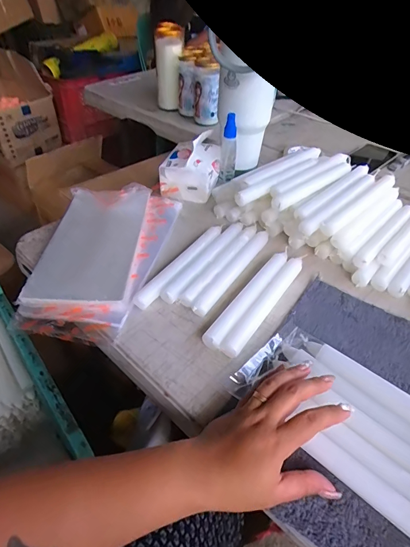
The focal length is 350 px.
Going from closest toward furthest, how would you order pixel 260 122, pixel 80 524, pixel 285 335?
pixel 80 524 → pixel 285 335 → pixel 260 122

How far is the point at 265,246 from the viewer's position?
54.6cm

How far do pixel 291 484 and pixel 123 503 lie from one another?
0.136 metres

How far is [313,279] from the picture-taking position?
0.497 metres

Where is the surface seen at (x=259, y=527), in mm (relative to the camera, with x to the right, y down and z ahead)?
(90, 423, 583)

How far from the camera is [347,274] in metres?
0.511

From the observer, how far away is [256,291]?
0.456 meters

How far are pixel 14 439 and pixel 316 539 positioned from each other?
2.057 ft

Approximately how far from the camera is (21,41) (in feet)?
6.673

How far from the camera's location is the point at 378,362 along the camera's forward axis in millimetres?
398

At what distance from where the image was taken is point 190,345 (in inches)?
16.11

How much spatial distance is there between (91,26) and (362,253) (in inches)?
97.74

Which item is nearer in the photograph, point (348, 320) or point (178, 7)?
point (348, 320)

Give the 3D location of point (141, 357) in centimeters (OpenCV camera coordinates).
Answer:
(-7.3, 9.6, 40.1)

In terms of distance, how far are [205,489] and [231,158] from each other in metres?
0.532

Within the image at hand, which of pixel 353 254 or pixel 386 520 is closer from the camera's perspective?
pixel 386 520

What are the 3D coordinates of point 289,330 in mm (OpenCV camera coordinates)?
(101, 68, 418)

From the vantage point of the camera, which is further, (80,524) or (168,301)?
(168,301)

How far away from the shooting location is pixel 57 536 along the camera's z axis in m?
0.254

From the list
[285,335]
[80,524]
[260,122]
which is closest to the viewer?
[80,524]

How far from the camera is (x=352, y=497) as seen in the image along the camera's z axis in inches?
11.67

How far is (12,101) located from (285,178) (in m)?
1.839

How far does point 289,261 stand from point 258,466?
0.301 m
